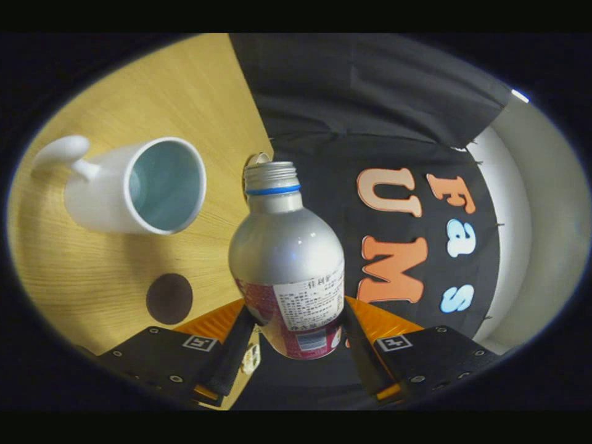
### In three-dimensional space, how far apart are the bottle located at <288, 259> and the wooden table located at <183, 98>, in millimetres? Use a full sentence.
A string stretched from the bottle located at <288, 259> to the wooden table located at <183, 98> would measure 333 millimetres.

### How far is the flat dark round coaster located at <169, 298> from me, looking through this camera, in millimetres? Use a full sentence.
The depth of the flat dark round coaster located at <169, 298> is 229 millimetres.

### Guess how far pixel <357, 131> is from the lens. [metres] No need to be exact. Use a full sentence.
Measured from the camera, pixel <357, 131> is 0.85 metres away.

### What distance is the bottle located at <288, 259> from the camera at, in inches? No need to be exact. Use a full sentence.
In camera coordinates, the bottle located at <288, 259> has a depth of 3 inches.

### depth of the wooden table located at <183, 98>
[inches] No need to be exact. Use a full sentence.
Looking through the camera, the wooden table located at <183, 98> is about 9 inches away.

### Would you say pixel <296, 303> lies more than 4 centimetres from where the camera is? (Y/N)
Y

